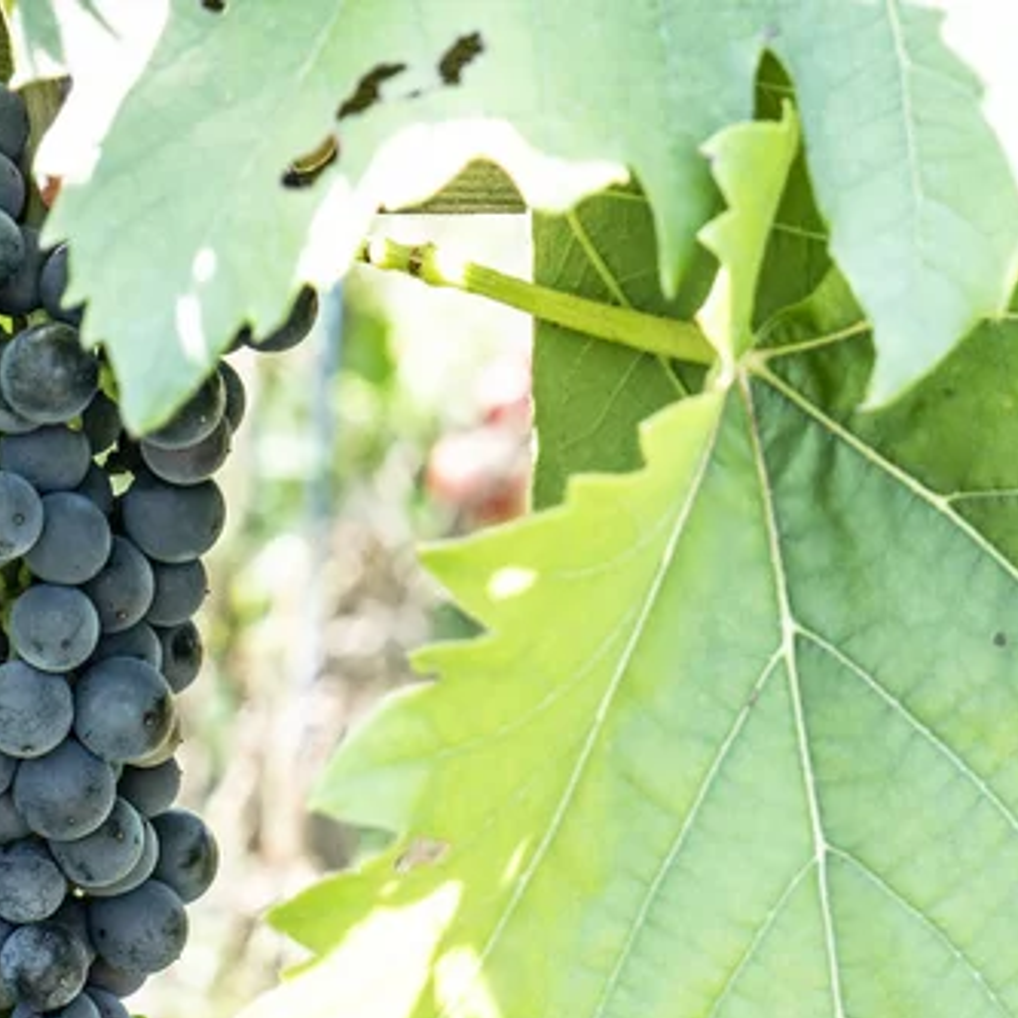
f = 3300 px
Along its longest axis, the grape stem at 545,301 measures 6.4 cm.
